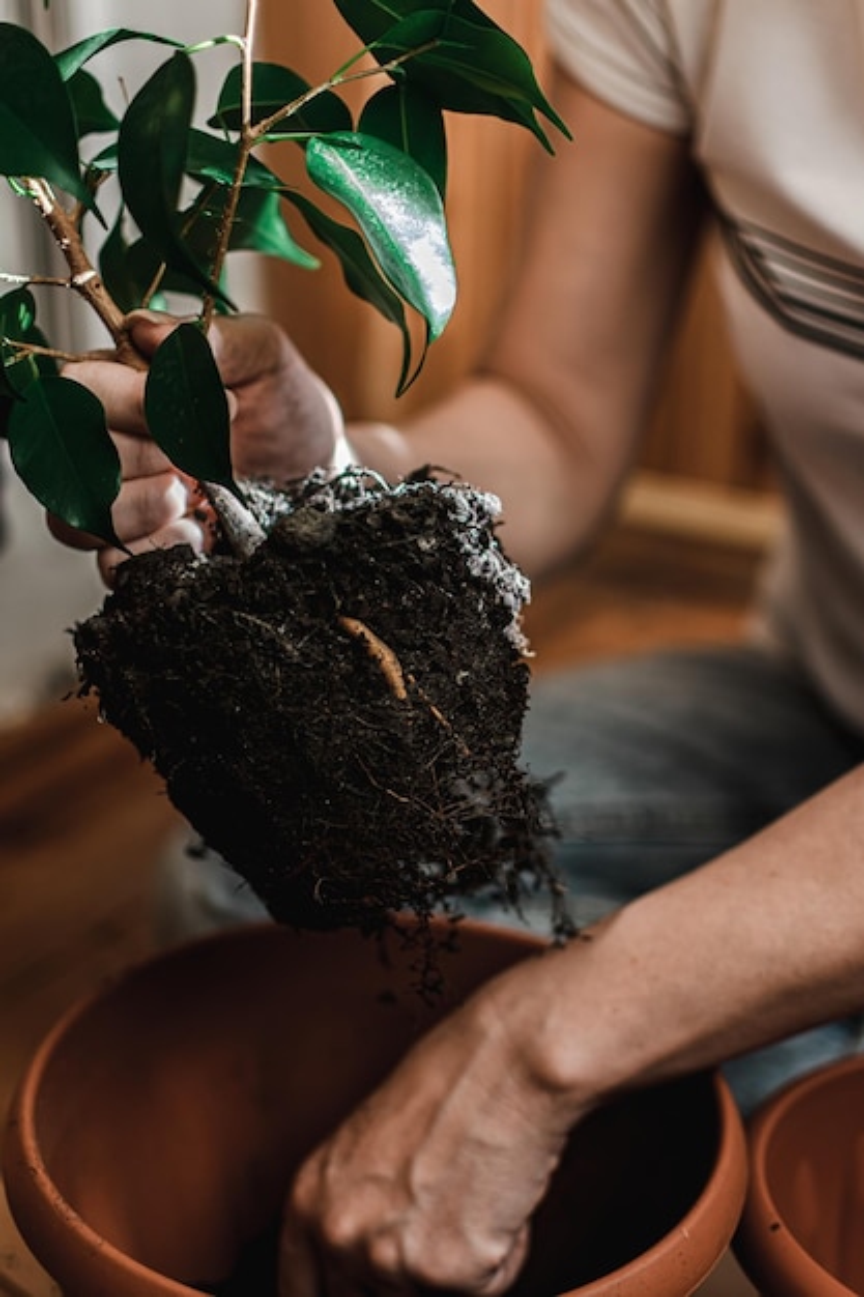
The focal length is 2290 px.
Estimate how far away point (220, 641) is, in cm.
70.3
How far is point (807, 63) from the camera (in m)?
0.91
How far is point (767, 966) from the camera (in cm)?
78.2
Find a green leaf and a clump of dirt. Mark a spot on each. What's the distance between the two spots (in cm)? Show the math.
Green leaf: at (160, 162), depth ≈ 63.0 cm
Clump of dirt: at (336, 699), depth ≈ 70.1 cm
Gap in the image plane ≈ 15.6 cm
Depth gap = 70.1 - 63.0 = 7.1 cm
Straight-line distance = sqrt(gap in the image plane^2 + depth gap^2) = sqrt(15.6^2 + 7.1^2) = 17.1 cm
